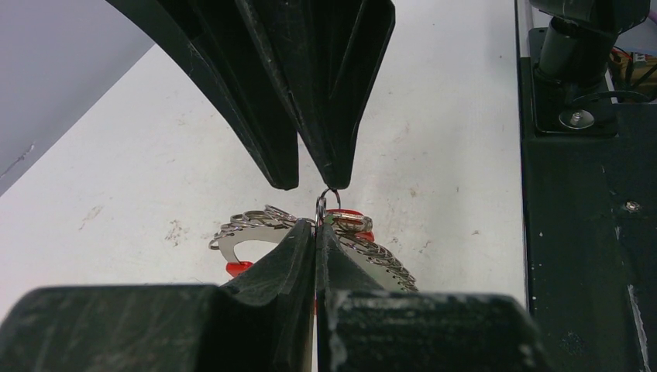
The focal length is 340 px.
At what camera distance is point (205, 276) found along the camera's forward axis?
1.097ft

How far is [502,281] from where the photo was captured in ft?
0.879

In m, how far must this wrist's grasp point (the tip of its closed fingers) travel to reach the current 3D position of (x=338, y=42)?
0.077

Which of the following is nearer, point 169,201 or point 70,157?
point 169,201

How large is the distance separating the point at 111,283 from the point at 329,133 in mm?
348

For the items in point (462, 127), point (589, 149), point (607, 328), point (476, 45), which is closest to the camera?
point (607, 328)

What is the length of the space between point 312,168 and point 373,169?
7.2 cm

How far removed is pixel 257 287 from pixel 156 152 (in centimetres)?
47.2

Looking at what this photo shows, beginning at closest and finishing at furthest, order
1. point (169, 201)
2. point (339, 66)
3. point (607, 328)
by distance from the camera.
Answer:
1. point (339, 66)
2. point (607, 328)
3. point (169, 201)

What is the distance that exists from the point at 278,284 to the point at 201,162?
0.401 meters

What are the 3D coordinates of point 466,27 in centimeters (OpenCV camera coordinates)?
(20.9, -24.2, 49.5)

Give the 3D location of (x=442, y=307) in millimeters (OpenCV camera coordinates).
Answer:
(11, 11, 32)

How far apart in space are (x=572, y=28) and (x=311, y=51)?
1.138 ft

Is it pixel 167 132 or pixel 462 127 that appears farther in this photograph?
pixel 167 132

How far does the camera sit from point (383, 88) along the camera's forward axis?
1.481ft

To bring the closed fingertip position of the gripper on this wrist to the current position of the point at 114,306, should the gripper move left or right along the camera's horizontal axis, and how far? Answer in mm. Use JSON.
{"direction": "left", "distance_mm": 16}

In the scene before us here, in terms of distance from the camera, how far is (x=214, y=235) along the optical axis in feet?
1.194

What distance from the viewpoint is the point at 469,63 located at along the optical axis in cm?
44.2

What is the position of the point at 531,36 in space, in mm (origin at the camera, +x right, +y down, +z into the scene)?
(270, -203, 437)

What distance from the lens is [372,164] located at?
0.374 metres

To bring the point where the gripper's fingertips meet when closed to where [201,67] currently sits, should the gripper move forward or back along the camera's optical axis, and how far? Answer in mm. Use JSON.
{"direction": "back", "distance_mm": 27}

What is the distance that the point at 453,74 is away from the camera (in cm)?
43.6

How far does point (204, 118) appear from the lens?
506 millimetres

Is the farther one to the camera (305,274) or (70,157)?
(70,157)

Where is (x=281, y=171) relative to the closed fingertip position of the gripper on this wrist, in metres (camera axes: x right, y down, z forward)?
(-0.015, -0.025, 0.000)

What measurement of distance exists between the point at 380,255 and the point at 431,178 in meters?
0.200

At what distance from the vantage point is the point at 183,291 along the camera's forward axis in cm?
3.4
